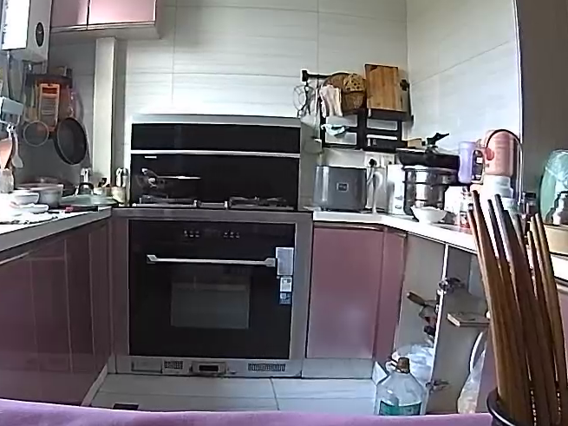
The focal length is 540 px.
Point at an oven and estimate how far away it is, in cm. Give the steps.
Location: (215, 279)
Endpoints: (128, 289), (308, 294)
Span in the image = sqrt((308 - 128)^2 + (294 - 289)^2) = 180 px
Actual span ≈ 83.4 cm
Distance = focal length * actual span / span in the image = 540 * 83.4 / 180 = 250.2 cm
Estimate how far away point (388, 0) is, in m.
2.684
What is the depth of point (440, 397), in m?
1.814
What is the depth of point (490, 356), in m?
1.385
